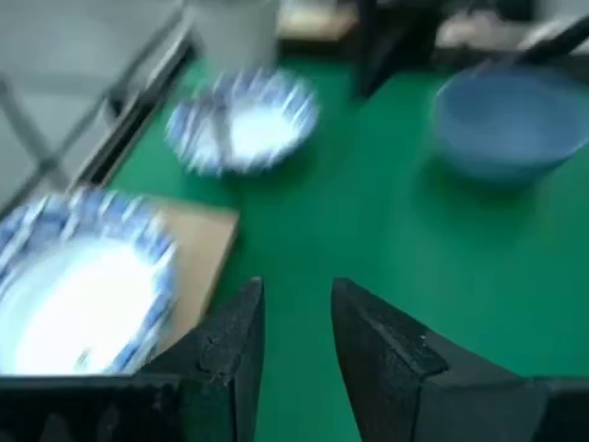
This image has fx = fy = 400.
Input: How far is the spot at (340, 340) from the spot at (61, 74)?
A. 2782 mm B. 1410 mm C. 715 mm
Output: A
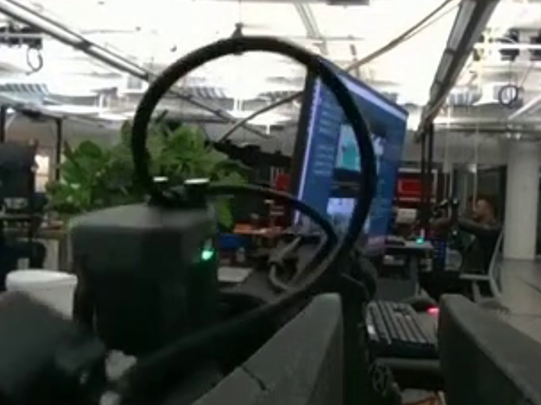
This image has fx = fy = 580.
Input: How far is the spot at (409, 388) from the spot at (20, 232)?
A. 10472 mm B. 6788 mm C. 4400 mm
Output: C
